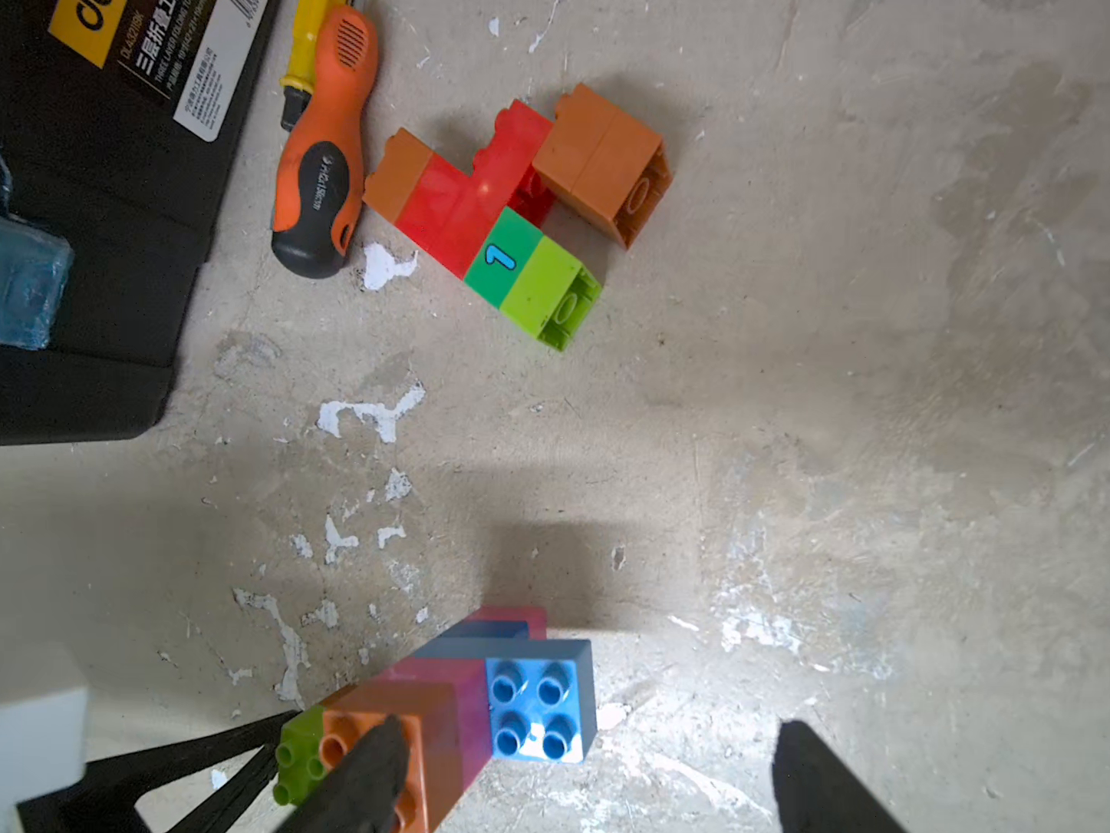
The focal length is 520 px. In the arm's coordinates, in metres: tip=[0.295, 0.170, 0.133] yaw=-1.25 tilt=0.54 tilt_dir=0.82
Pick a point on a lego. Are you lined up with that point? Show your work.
Lego: pixel (599, 160)
Spot straight below the gripper: (668, 593)
Error right in the image ≈ -0.022 m
Error up in the image ≈ 0.151 m
Image right, in the arm's axes = (cos(yaw), sin(yaw)) = (cos(-1.25), sin(-1.25)) = (0.315, -0.949)
Image up, in the arm's axes = (-sin(yaw), cos(yaw)) = (0.949, 0.315)
Move = error right × image right + error up × image up = -0.022 × (0.315, -0.949) + 0.151 × (0.949, 0.315) = (0.136, 0.068) m
Target = tip + move = (0.295, 0.170) + (0.136, 0.068) = (0.431, 0.238) m
Distance to move = √(0.136² + 0.068²) = 0.152 m
Lined up (within 0.02 m)? 0.152 ≥ 0.02, so no
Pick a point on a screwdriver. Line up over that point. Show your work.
Screwdriver: pixel (324, 151)
Spot straight below the gripper: (668, 593)
Error right in the image ≈ -0.144 m
Error up in the image ≈ 0.173 m
Image right, in the arm's axes = (cos(yaw), sin(yaw)) = (cos(-1.25), sin(-1.25)) = (0.315, -0.949)
Image up, in the arm's axes = (-sin(yaw), cos(yaw)) = (0.949, 0.315)
Move = error right × image right + error up × image up = -0.144 × (0.315, -0.949) + 0.173 × (0.949, 0.315) = (0.119, 0.191) m
Target = tip + move = (0.295, 0.170) + (0.119, 0.191) = (0.414, 0.361) m
Distance to move = √(0.119² + 0.191²) = 0.225 m
Lined up before the move (within 0.02 m)? 0.225 ≥ 0.02, so no
